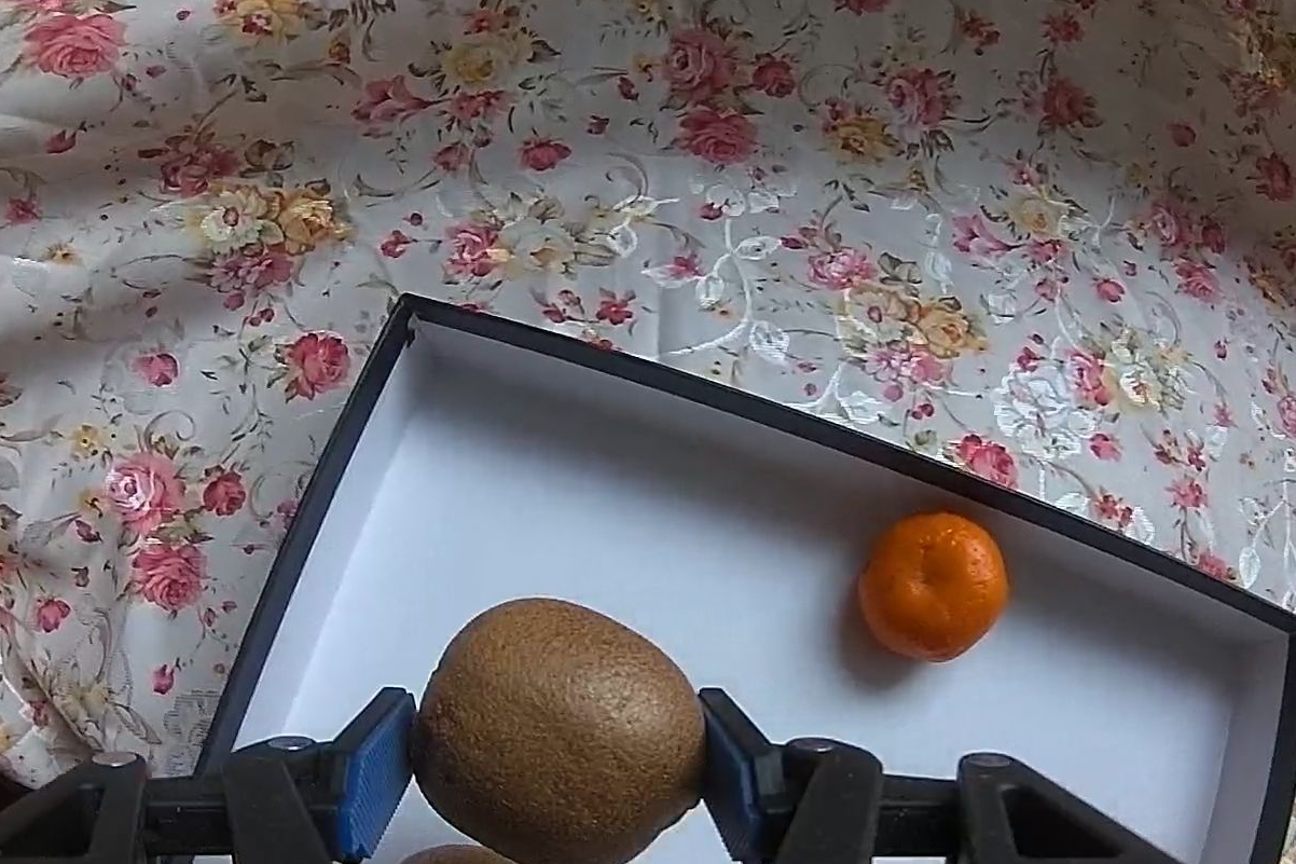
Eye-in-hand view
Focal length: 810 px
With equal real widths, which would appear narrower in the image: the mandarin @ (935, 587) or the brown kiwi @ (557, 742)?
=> the mandarin
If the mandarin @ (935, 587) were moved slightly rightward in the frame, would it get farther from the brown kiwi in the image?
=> yes
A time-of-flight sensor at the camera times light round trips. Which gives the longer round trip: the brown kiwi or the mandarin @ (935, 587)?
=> the mandarin
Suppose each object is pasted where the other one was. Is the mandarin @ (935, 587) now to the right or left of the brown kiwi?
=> left
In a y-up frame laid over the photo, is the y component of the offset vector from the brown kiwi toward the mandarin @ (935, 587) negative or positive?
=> positive
